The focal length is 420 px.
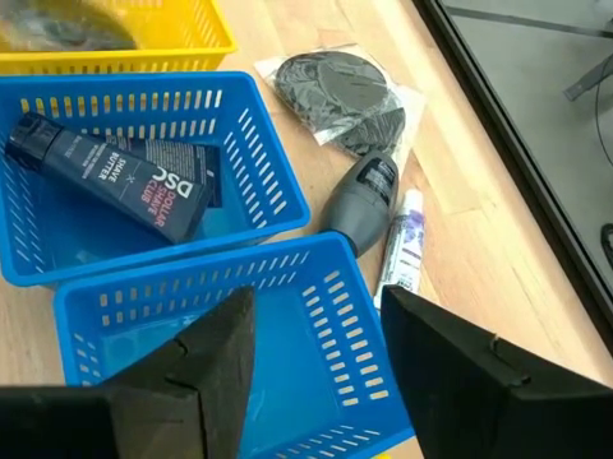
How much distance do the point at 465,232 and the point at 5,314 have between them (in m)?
0.341

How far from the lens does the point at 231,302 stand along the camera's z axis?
92mm

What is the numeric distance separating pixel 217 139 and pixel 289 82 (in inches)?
3.66

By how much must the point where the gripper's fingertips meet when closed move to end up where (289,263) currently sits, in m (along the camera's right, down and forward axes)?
(-0.013, 0.000, 0.131)

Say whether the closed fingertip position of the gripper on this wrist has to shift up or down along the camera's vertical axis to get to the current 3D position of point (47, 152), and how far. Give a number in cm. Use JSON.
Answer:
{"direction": "up", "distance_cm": 5.8}

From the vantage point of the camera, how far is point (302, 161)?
0.330 m

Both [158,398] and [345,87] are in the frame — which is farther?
[345,87]

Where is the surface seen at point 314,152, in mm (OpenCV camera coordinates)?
(6, -63, 339)

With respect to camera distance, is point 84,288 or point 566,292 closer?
point 84,288

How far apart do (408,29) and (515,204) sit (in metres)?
0.228

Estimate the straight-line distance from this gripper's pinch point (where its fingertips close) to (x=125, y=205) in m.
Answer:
0.141

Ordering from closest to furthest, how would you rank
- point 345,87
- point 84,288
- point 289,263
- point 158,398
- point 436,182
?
1. point 158,398
2. point 84,288
3. point 289,263
4. point 345,87
5. point 436,182

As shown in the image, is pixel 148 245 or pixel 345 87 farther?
pixel 345 87

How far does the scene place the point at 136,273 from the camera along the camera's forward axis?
184mm

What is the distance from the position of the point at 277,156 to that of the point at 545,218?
0.301m

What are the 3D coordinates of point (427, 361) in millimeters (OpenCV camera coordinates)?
(23, 26, 82)

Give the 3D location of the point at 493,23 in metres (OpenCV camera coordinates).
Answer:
(1.095, -1.213, 2.510)

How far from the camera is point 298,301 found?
0.272 metres

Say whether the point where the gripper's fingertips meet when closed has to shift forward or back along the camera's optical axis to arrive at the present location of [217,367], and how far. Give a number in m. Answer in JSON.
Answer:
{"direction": "back", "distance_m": 0.044}

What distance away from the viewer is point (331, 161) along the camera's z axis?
0.342 m

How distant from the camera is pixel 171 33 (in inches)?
12.72

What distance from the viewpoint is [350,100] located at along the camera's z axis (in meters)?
0.345

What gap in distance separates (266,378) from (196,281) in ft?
0.254

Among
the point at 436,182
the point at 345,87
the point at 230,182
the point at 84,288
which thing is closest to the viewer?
the point at 84,288

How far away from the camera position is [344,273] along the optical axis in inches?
9.40

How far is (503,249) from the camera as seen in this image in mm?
381

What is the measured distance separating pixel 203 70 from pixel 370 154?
0.461ft
